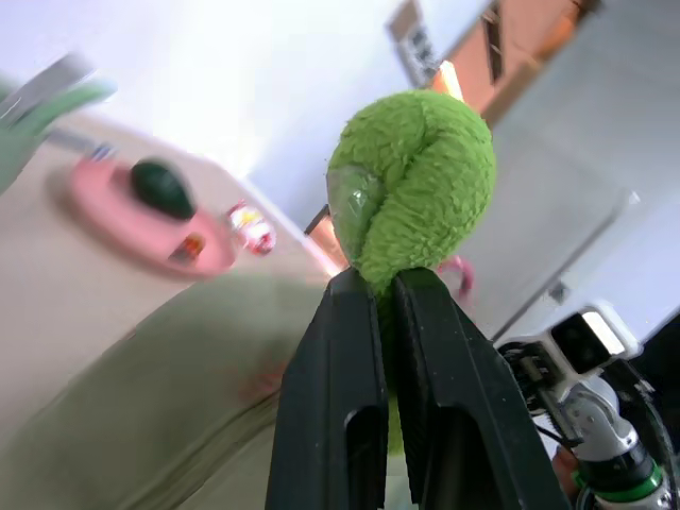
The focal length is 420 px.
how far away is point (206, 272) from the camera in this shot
approximately 18.2 in
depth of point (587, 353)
approximately 12.2 in
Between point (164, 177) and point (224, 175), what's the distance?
approximately 16.8 in
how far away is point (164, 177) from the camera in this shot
approximately 18.9 in
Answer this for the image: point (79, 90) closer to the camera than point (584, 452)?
yep
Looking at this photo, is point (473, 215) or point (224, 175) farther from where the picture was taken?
point (224, 175)
